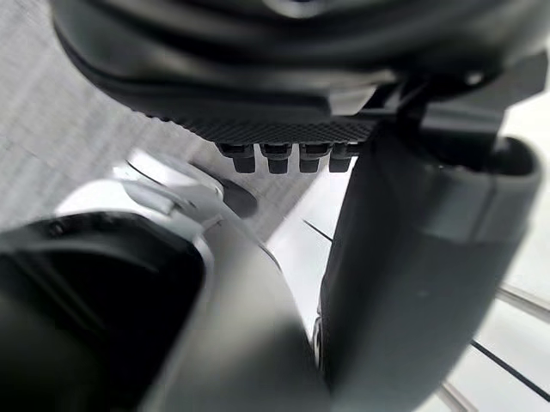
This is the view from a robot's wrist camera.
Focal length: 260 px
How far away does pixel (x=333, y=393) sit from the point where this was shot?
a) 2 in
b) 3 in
b
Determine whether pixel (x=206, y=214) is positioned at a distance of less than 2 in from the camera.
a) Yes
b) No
b
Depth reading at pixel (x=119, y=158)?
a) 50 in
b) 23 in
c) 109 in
b
